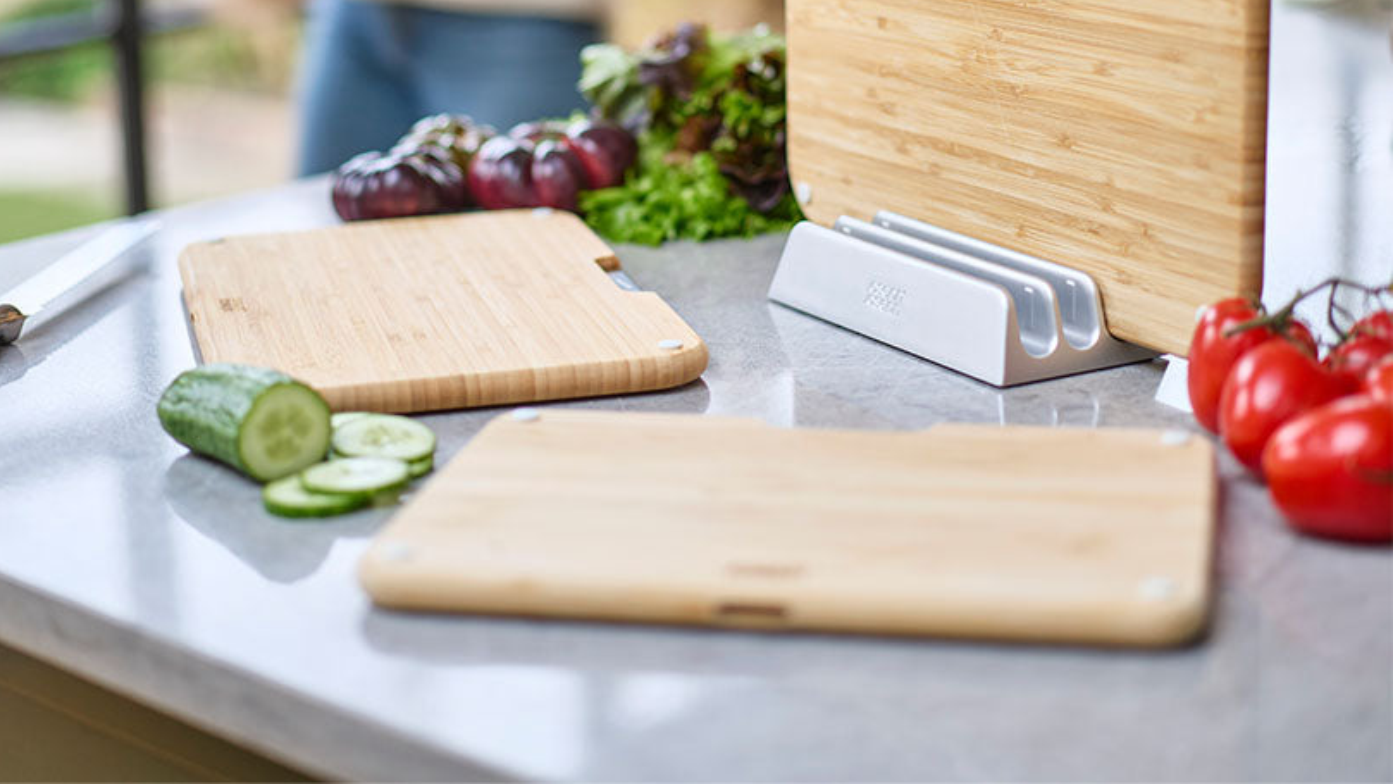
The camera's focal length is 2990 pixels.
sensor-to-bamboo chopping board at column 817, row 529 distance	4 ft
